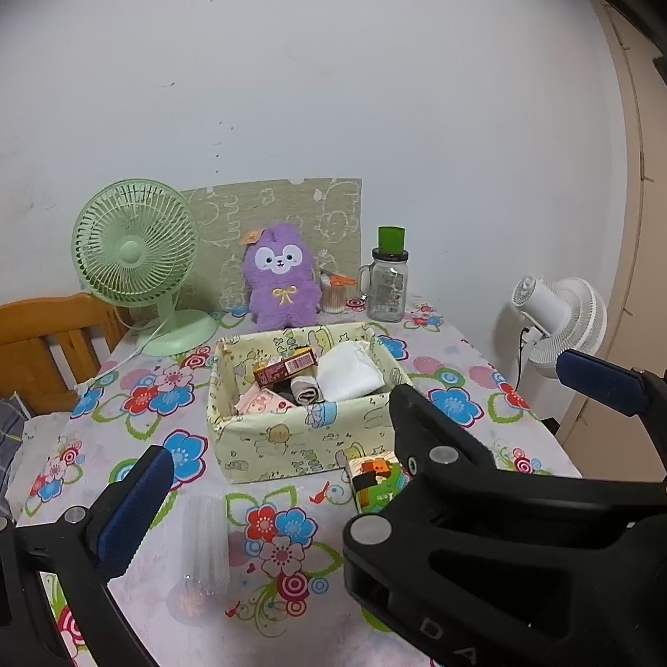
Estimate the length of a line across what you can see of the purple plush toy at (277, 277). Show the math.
Physical size ≈ 12.9 cm
Endpoints: (249, 284), (313, 270)
Size in pixels = √((313 - 249)² + (284 - 270)²) = 66 px
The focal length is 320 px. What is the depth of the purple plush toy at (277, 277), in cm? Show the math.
Depth = focal length × physical size / size in pixels = 320 × 12.9 / 66 = 62.5 cm
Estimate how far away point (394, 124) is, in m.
0.528
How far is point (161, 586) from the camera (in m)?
0.213
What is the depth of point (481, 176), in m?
0.596
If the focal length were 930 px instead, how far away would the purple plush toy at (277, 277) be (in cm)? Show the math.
Depth = focal length × physical size / size in pixels = 930 × 12.9 / 66 = 181.8 cm
